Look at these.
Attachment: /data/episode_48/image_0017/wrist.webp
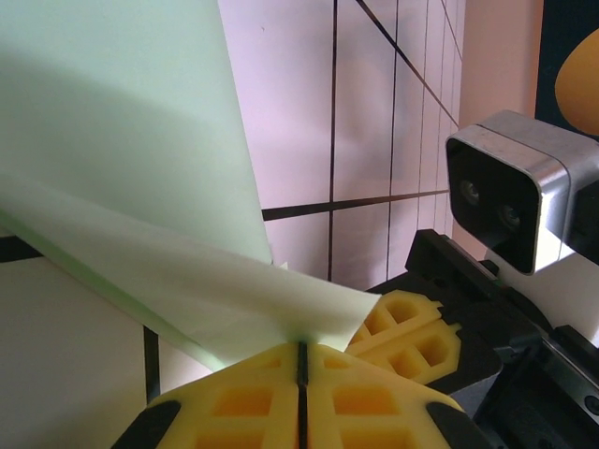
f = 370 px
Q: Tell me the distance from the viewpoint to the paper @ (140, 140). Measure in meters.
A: 0.078
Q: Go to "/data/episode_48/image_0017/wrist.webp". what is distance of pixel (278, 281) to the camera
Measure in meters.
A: 0.079
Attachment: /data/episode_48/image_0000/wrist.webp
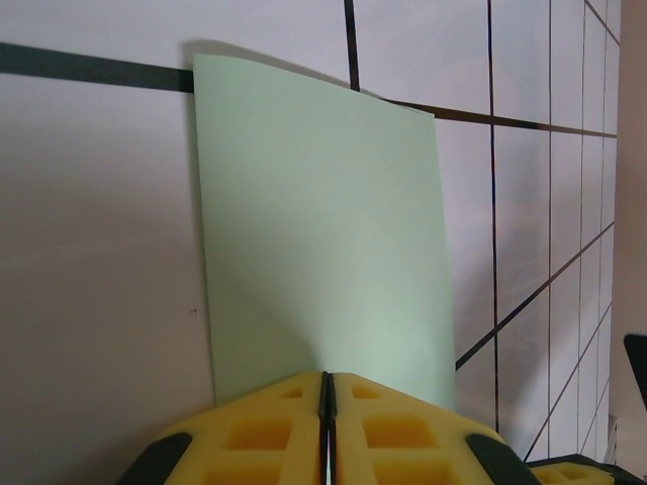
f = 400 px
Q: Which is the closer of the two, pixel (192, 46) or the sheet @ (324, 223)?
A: pixel (192, 46)
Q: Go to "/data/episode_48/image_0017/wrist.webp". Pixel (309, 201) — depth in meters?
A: 0.149
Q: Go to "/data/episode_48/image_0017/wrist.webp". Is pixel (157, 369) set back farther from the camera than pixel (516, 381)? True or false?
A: false
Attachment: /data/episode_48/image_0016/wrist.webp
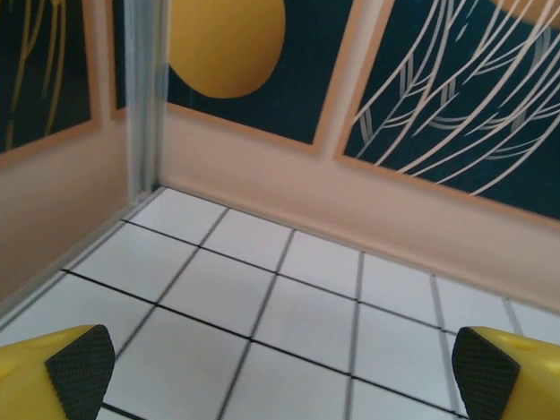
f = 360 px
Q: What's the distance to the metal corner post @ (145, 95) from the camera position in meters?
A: 0.460
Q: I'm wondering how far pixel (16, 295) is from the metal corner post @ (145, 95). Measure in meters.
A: 0.276
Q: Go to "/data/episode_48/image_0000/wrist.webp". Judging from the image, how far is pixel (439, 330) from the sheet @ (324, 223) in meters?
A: 0.076
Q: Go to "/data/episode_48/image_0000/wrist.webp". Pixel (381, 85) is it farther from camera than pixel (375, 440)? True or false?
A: true
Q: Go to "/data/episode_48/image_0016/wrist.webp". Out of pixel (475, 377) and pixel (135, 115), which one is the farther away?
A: pixel (135, 115)
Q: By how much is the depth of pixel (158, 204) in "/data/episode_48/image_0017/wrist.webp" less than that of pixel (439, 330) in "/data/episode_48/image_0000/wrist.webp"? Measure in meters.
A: 0.067
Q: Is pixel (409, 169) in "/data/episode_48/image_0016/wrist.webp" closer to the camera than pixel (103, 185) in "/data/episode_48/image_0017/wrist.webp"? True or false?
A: false
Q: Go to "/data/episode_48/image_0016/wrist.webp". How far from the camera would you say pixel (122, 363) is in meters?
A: 0.293
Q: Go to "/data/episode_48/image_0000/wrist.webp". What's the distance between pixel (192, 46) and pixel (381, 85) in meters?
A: 0.061
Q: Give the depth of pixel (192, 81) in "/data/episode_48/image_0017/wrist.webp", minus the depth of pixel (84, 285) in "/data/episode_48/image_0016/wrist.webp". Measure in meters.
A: -0.261
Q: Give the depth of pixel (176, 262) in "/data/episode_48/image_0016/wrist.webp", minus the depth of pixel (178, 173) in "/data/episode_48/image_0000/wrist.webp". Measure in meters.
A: 0.331
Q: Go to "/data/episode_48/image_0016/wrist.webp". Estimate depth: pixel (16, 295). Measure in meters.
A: 0.324
